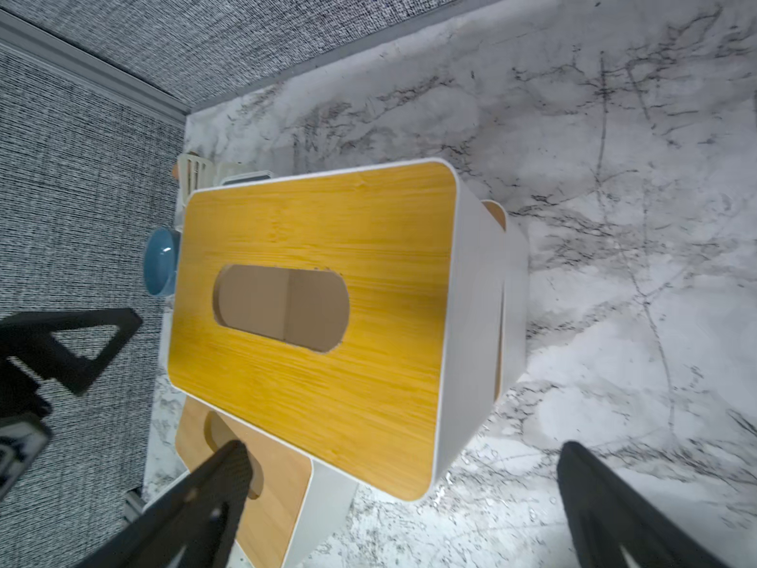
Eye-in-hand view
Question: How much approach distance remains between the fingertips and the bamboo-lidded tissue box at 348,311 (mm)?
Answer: The bamboo-lidded tissue box at 348,311 is 68 mm ahead.

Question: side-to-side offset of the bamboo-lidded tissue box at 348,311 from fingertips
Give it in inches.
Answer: For the bamboo-lidded tissue box at 348,311: 1.1 in left.

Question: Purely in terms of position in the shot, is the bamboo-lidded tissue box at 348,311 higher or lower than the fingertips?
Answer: In the shot, the bamboo-lidded tissue box at 348,311 appears higher than the fingertips.

